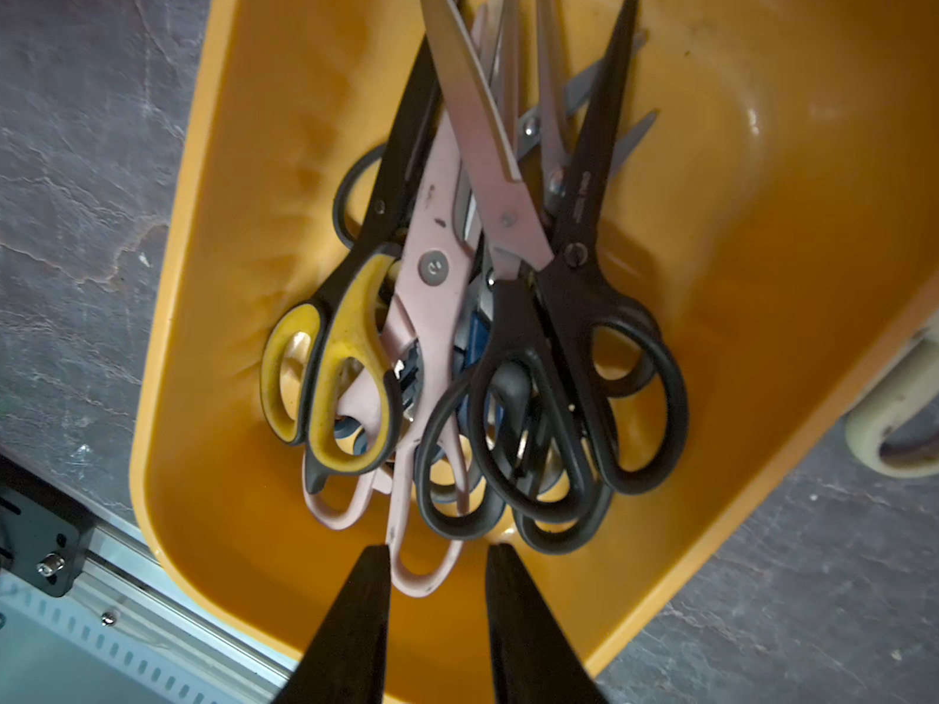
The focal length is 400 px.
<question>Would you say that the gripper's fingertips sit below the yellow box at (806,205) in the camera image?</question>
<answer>Yes.</answer>
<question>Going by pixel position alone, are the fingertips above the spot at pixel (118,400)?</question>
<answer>No.</answer>
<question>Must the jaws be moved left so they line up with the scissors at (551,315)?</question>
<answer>no</answer>
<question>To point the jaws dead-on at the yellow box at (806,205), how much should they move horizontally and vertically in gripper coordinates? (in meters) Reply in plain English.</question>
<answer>Aligning the claw with the yellow box at (806,205) in gripper coordinates takes 0.105 meters right and 0.071 meters up.</answer>
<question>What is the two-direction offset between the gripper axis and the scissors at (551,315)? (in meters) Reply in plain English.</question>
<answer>The in-plane displacement from the gripper axis to the scissors at (551,315) amounts to 0.036 meters right and 0.041 meters up.</answer>
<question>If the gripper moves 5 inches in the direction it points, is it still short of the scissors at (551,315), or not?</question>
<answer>no</answer>
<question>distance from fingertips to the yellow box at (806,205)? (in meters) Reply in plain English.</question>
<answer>Right now, the yellow box at (806,205) is 0.138 meters from the gripper tips.</answer>
